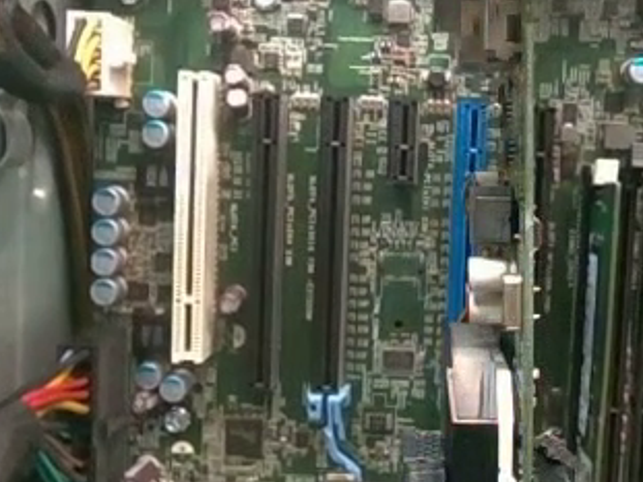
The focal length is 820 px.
Q1. Give me the depth of the motherboard at (366, 241). [centimetres] Just the number.
A1. 25.4

Q2. At what distance from the camera does the gpu at (478, 480) appear (centimetres)? Just the number.
A2. 11.9

Q3. Give the depth of the spot at pixel (151, 303) relative to the camera. [centimetres] Just the number.
A3. 26.4

Q4. Between the motherboard at (366, 241) and the gpu at (478, 480), what's the distance (centimetres)? Just the number.
A4. 14.0

Q5. How far off is the spot at pixel (257, 327) from whoever took this picture (centimetres)? Just the number.
A5. 25.9

Q6. The spot at pixel (307, 116) is less than 10 centimetres from camera, true?
A6. No

